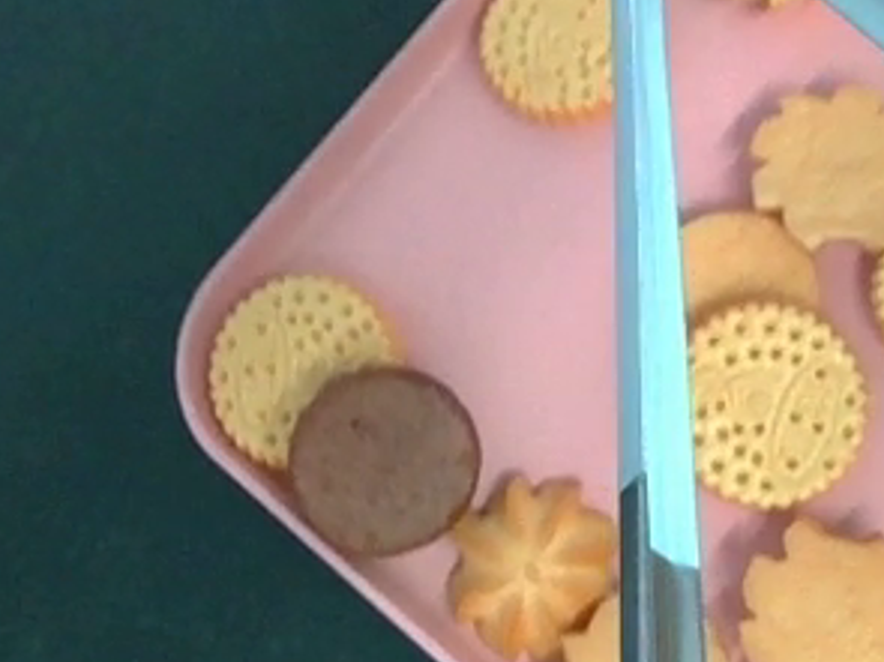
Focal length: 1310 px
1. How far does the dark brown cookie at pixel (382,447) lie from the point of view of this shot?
30.1 centimeters or so.
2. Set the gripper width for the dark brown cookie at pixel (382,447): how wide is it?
Just about 4.3 centimeters.
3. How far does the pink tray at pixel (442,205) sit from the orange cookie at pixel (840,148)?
Best guess: 10.5 centimeters.
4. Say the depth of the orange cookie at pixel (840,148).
Its depth is about 32.3 centimeters.
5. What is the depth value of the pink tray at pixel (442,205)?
Roughly 34.5 centimeters.
